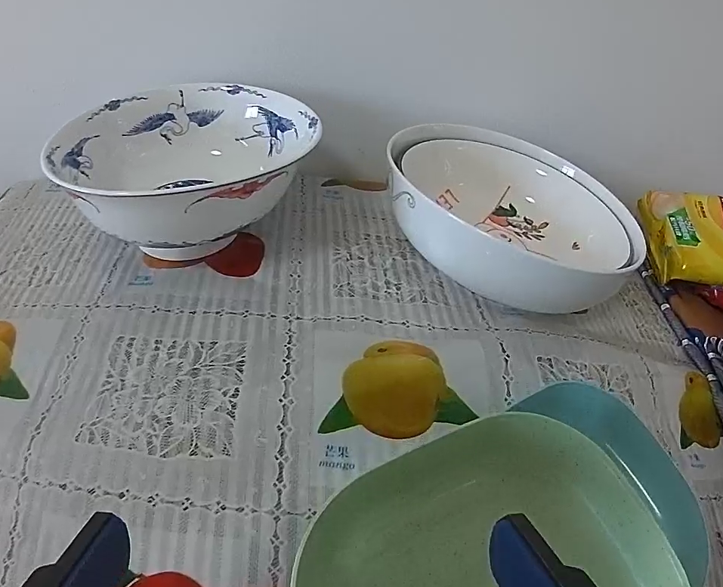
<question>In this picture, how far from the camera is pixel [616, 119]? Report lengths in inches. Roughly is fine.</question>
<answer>Estimated at 16 in.</answer>
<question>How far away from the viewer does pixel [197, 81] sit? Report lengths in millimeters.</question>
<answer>Maybe 351 mm.</answer>
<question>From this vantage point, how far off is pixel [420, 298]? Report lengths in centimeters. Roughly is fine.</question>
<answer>Around 30 cm.</answer>
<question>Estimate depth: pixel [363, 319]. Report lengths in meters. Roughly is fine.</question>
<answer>About 0.28 m.</answer>
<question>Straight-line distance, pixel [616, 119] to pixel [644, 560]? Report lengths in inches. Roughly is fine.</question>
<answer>Estimated: 16 in.</answer>
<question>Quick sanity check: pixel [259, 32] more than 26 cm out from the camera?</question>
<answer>yes</answer>
